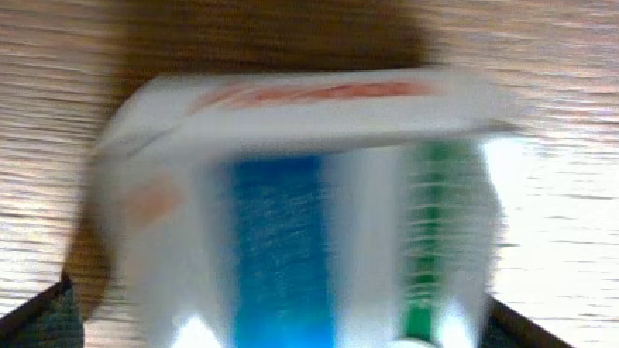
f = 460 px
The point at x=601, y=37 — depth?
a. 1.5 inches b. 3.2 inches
b. 3.2 inches
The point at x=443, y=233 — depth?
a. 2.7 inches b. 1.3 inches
a. 2.7 inches
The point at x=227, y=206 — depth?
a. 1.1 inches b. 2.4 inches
b. 2.4 inches
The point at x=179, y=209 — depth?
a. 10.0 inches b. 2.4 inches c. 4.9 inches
b. 2.4 inches
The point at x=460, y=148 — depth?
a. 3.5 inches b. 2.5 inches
b. 2.5 inches
